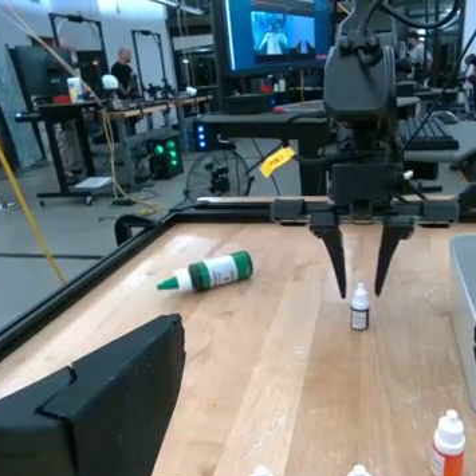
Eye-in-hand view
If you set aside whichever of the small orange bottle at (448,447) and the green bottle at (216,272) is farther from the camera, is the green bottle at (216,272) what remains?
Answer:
No.
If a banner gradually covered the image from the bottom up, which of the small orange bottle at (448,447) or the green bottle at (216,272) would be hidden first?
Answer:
The small orange bottle.
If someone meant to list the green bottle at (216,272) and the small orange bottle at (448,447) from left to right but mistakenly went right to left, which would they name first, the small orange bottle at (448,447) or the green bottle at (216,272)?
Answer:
The small orange bottle.
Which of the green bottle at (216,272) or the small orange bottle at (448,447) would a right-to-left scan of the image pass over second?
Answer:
The green bottle.
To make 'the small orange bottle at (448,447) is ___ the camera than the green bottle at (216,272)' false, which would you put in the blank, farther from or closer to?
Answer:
Farther from.
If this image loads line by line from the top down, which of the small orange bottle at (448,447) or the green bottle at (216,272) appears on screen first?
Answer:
The green bottle.
